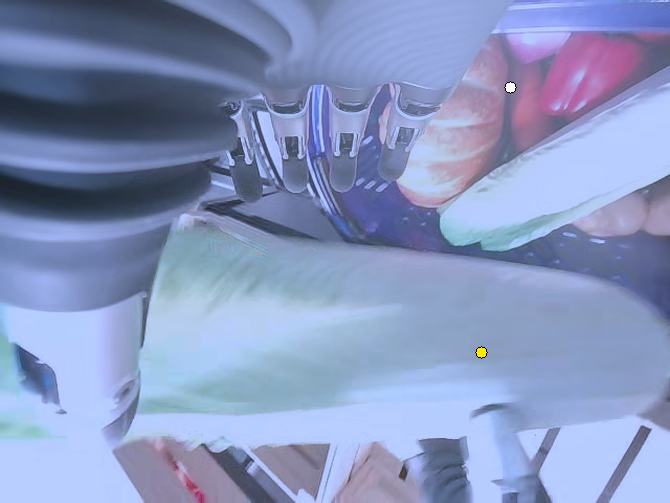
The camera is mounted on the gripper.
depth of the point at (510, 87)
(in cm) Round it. 38
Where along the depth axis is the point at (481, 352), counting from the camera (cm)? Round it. 15
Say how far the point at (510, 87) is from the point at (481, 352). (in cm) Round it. 36
